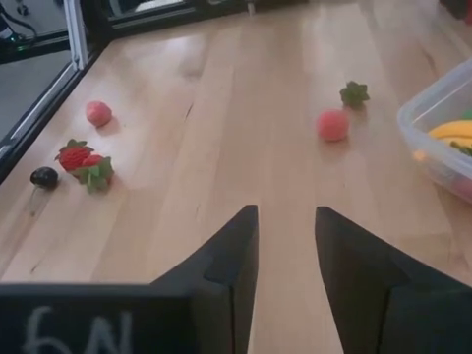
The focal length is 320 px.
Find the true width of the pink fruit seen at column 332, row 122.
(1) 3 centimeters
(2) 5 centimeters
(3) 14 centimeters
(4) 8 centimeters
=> (1)
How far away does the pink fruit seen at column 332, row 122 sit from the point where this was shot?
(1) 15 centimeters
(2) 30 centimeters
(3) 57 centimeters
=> (2)
